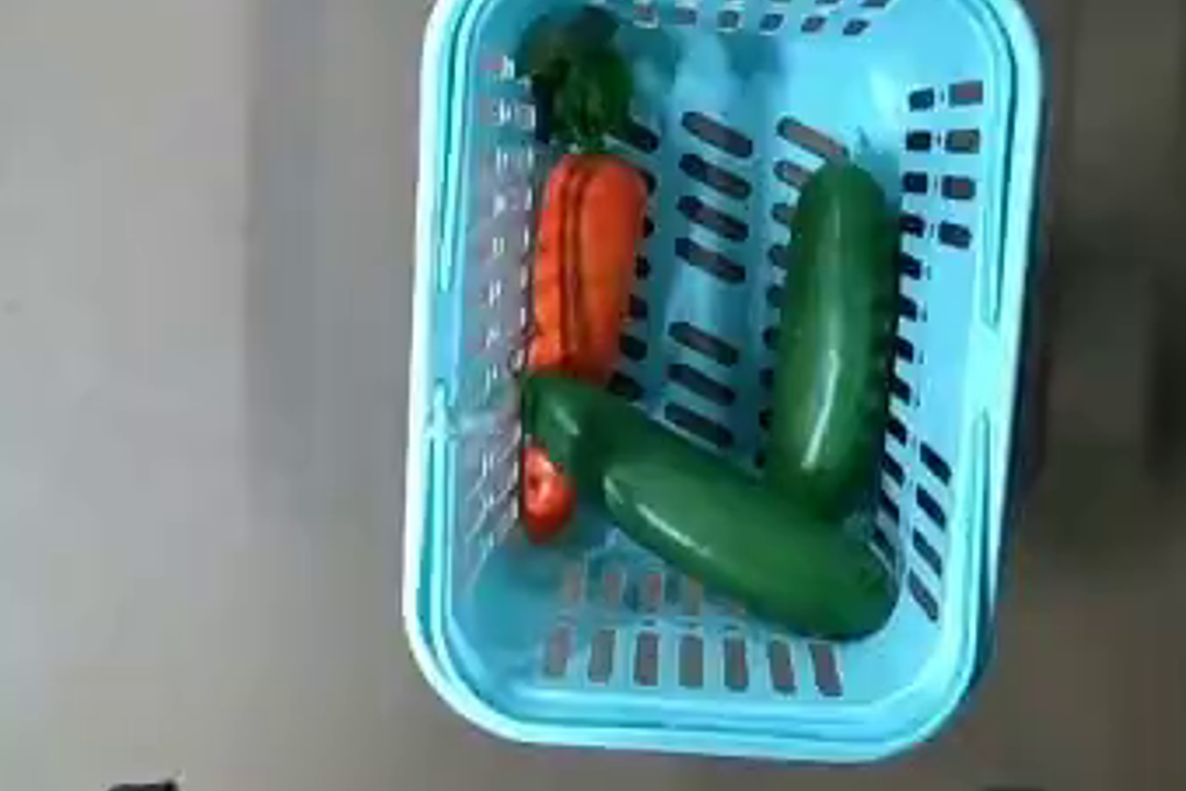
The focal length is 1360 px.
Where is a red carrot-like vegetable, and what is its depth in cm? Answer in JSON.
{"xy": [579, 78], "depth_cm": 55.3}
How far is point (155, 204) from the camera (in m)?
0.593
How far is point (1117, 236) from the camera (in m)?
0.590
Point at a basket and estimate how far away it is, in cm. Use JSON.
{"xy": [788, 43], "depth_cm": 57.1}
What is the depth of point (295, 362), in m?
0.602
